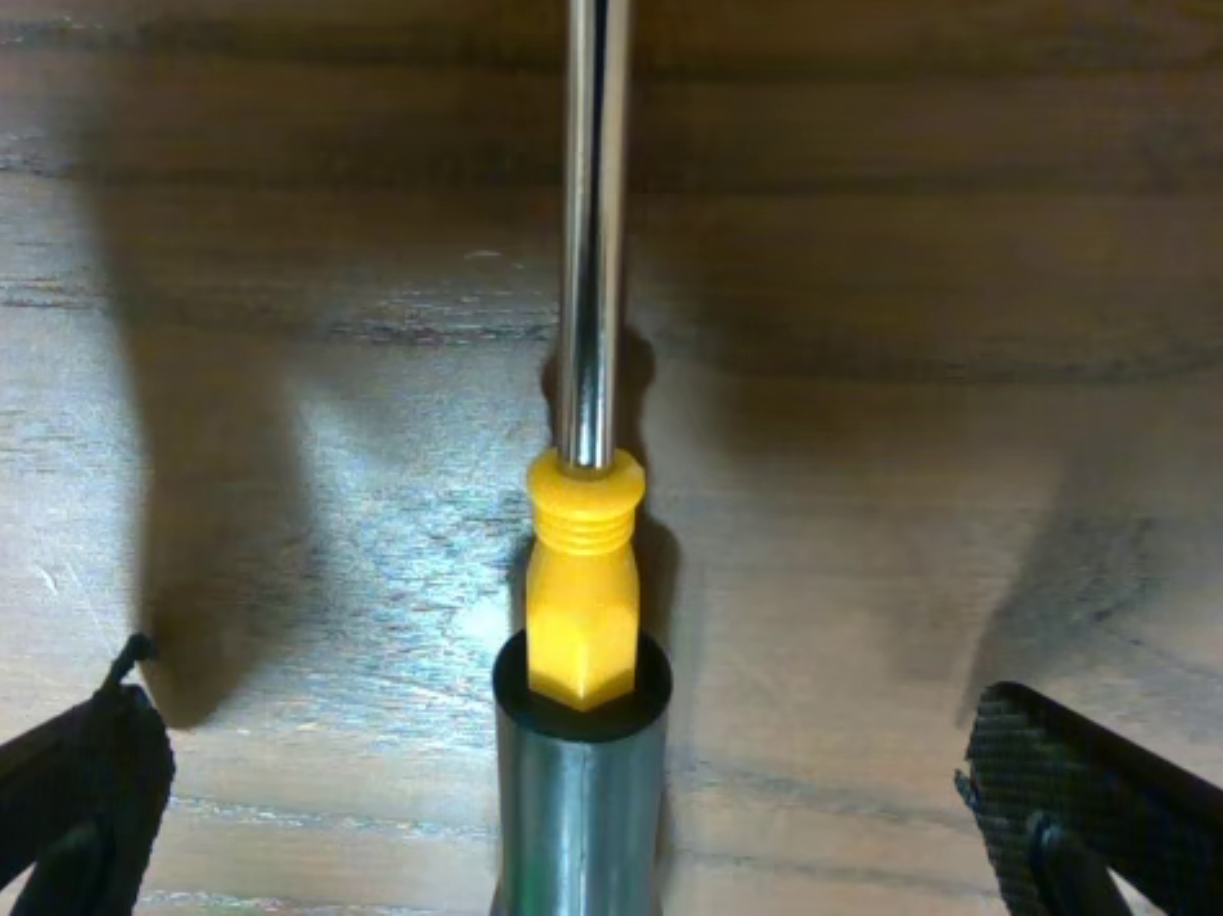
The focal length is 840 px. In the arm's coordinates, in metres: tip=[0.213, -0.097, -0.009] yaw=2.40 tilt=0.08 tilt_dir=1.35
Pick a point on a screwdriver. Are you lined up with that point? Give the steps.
Screwdriver: pixel (581, 672)
Spot straight below the gripper: (558, 755)
Offset right in the image ≈ 0.002 m
Offset up in the image ≈ 0.020 m
Image right, in the arm's axes = (cos(yaw), sin(yaw)) = (cos(2.40), sin(2.40)) = (-0.737, 0.675)
Image up, in the arm's axes = (-sin(yaw), cos(yaw)) = (-0.675, -0.737)
Move = offset right × image right + offset up × image up = 0.002 × (-0.737, 0.675) + 0.020 × (-0.675, -0.737) = (-0.015, -0.013) m
Goal = tip + move = (0.213, -0.097) + (-0.015, -0.013) = (0.198, -0.110) m
Distance to move = √((-0.015)² + (-0.013)²) = 0.01985 m
Lined up (within 0.02 m)? 0.01985 < 0.02, so yes
